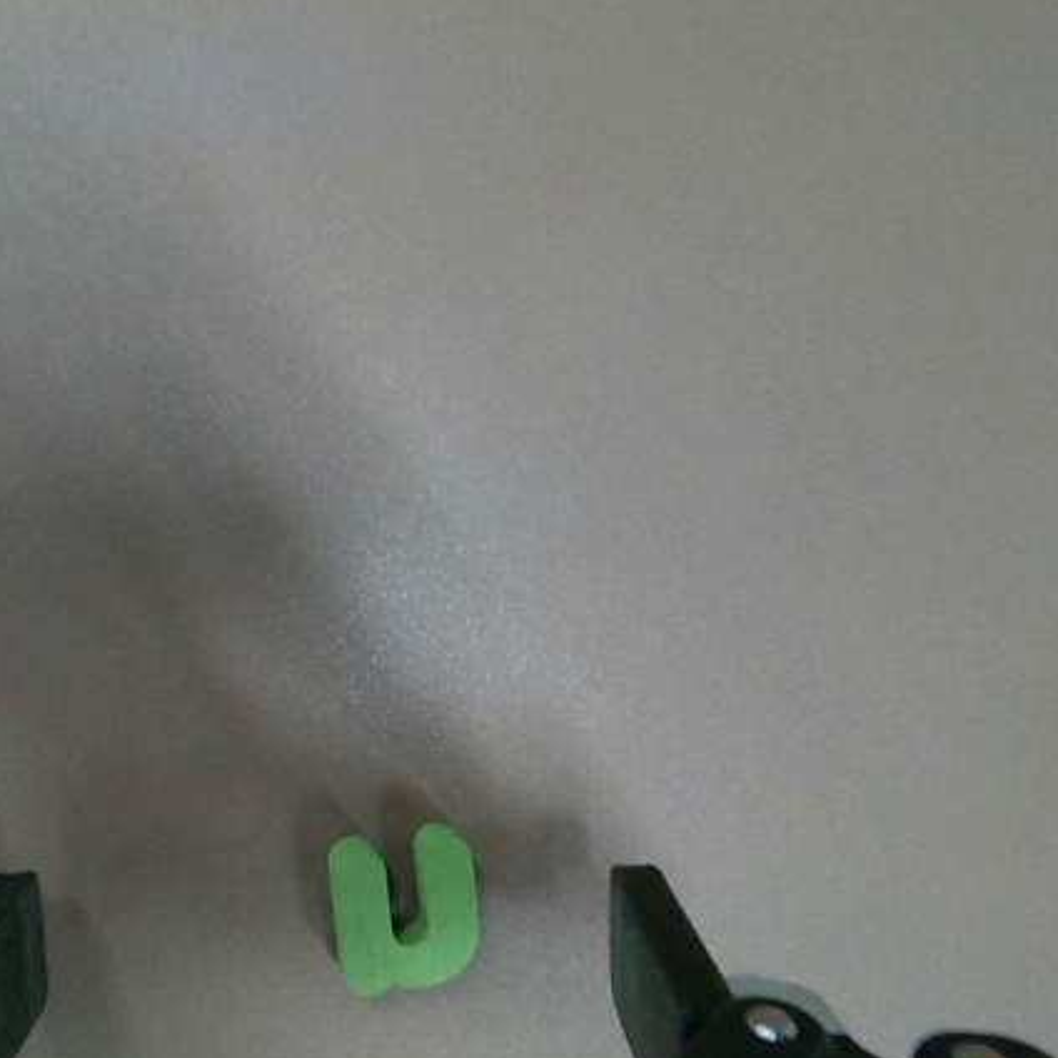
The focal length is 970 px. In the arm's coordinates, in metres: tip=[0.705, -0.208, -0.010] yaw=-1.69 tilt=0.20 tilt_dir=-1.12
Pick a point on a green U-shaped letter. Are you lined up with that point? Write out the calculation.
Green U-shaped letter: at (407, 961)
Spot straight below the gripper: (328, 889)
Gap right in the image ~ 0.011 m
Gap up in the image ~ -0.009 m
Image right, in the arm's axes = (cos(yaw), sin(yaw)) = (cos(-1.69), sin(-1.69)) = (-0.119, -0.993)
Image up, in the arm's axes = (-sin(yaw), cos(yaw)) = (0.993, -0.119)
Move = gap right * image right + gap up * image up = 0.011 * (-0.119, -0.993) + (-0.009) * (0.993, -0.119) = (-0.010, -0.010) m
Target = tip + move = (0.705, -0.208) + (-0.010, -0.010) = (0.695, -0.218) m
Distance to move = sqrt((-0.010)**2 + (-0.010)**2) = 0.014 m
Lined up (within 0.02 m)? 0.014 < 0.02, so yes
